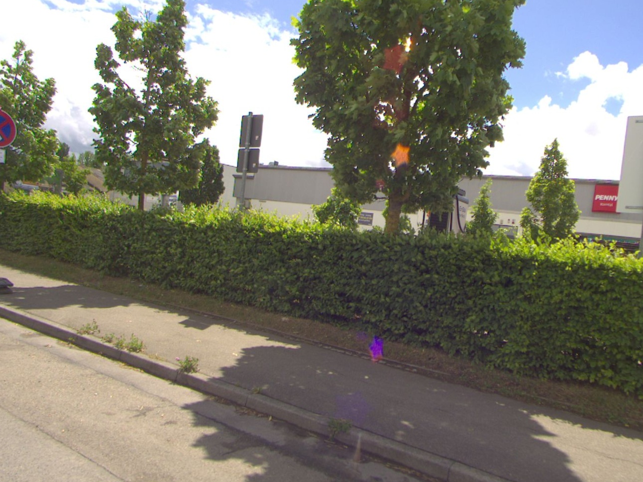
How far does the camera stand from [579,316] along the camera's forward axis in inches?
214

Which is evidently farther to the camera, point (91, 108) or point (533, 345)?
point (91, 108)

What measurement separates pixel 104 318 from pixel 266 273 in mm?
2503

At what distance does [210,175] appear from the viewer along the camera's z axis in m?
56.1

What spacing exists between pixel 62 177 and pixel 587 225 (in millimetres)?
43444

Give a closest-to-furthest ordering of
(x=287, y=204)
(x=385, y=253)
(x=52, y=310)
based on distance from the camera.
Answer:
(x=385, y=253)
(x=52, y=310)
(x=287, y=204)

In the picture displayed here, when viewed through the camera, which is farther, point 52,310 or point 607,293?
point 52,310

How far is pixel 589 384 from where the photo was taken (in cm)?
550

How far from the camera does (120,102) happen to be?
34.1ft

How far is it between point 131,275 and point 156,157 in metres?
2.67

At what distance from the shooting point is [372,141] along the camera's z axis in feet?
20.5

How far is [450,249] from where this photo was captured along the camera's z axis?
6.43 meters

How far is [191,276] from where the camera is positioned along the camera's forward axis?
1009 centimetres

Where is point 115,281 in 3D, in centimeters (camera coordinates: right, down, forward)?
(-451, 87, 1132)

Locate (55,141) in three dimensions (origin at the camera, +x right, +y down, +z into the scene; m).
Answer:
(-7.91, -2.84, 15.73)

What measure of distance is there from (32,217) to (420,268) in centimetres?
1119

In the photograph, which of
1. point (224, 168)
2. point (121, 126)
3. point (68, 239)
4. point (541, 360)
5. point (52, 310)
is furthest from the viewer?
point (224, 168)

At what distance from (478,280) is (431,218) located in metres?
2.82

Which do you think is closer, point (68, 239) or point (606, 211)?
point (68, 239)

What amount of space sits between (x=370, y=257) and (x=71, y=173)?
45.1 meters

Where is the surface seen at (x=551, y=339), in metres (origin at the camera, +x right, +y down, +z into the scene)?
(2.72, 1.12, 5.55)

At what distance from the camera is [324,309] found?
25.4 feet

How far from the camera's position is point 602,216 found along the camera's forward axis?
35821 millimetres
